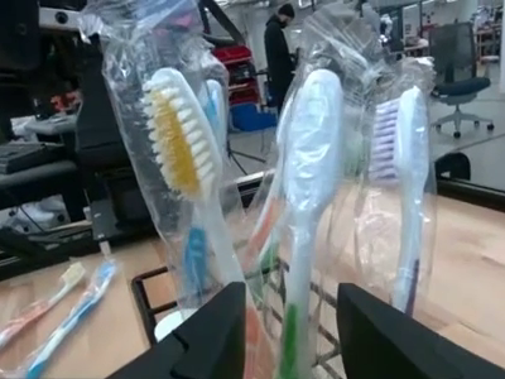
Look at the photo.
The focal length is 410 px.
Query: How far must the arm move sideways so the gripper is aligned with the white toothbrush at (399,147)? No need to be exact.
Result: Should be 3 cm to the right.
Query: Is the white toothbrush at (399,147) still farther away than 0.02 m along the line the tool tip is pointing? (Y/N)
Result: Y
